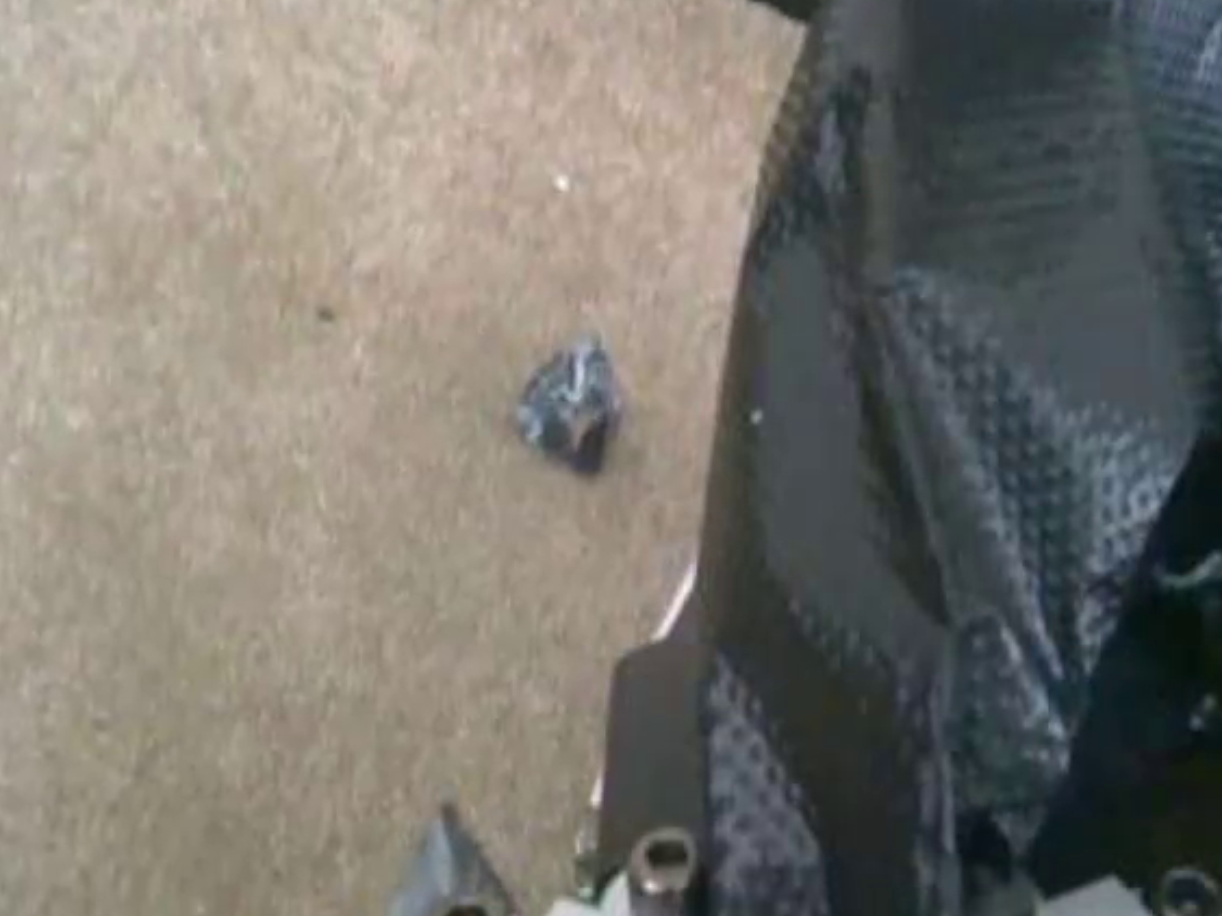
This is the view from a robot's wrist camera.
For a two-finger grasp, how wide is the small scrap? 3.9 cm or so.
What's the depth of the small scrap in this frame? Its depth is about 44.3 cm.
